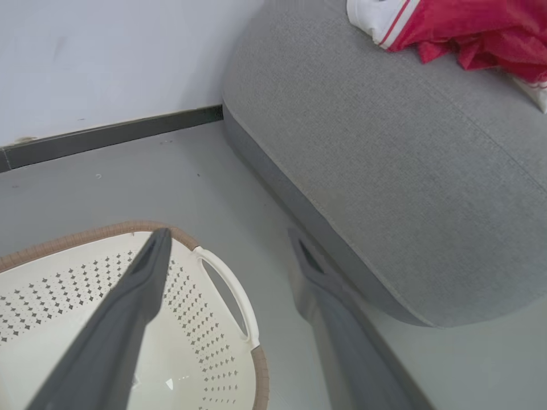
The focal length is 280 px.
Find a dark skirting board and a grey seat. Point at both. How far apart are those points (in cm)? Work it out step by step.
Dark skirting board: pixel (96, 139), depth ≈ 49.6 cm
Grey seat: pixel (410, 171), depth ≈ 32.6 cm
Gap in the image plane ≈ 45.4 cm
Depth gap = 49.6 - 32.6 = 17.0 cm
Distance = √(gap in the image plane² + depth gap²) = √(45.4² + 17.0²) = 48.5 cm
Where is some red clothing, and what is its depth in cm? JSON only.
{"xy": [484, 31], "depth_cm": 26.9}
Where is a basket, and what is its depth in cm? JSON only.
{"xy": [39, 307], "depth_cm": 29.9}
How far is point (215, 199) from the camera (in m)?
0.535
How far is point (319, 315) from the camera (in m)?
0.071
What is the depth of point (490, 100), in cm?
29.2
